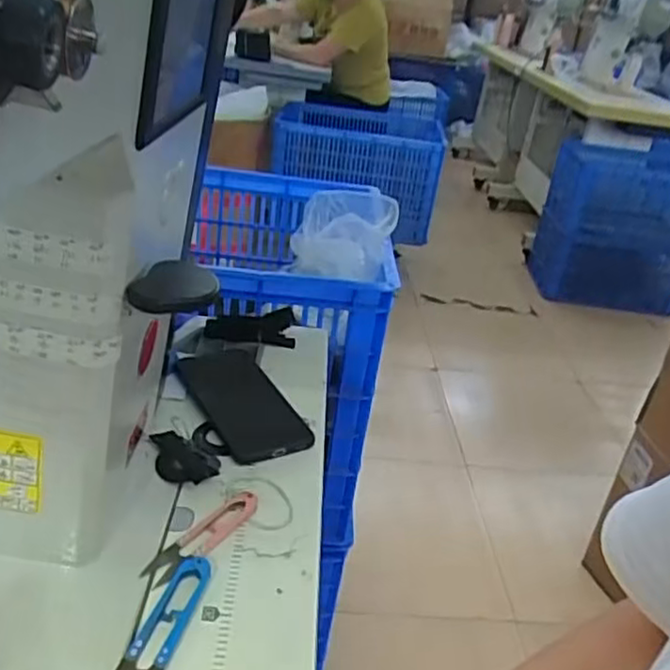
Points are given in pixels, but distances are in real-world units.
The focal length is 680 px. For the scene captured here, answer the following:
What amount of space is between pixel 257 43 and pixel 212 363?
7.342ft

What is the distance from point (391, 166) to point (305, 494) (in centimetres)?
199.6

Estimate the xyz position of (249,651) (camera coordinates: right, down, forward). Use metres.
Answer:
(-0.053, 0.195, 0.418)

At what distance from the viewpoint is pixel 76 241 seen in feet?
1.103

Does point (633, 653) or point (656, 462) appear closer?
point (633, 653)

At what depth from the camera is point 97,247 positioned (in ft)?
1.112

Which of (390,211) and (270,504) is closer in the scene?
(270,504)

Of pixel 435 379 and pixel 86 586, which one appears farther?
pixel 435 379

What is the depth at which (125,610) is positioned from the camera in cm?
43.3

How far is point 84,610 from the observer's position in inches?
16.86

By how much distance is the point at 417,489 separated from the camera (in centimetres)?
175.6

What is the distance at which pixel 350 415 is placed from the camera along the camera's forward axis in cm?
86.7

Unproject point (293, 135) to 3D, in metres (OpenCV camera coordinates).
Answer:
(-0.154, -0.733, 2.497)

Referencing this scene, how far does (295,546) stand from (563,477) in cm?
151.4

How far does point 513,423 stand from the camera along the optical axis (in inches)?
85.19

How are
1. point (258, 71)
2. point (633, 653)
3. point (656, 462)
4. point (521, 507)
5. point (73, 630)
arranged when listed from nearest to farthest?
point (633, 653) < point (73, 630) < point (656, 462) < point (521, 507) < point (258, 71)

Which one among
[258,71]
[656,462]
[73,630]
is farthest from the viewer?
[258,71]

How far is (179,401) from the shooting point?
631 mm

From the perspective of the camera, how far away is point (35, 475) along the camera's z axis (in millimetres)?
409

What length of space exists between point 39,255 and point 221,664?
0.853ft

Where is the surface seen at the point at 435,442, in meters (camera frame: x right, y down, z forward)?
(0.296, 0.318, 2.004)

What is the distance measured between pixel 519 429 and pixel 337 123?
140.5cm

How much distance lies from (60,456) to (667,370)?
115.6 centimetres
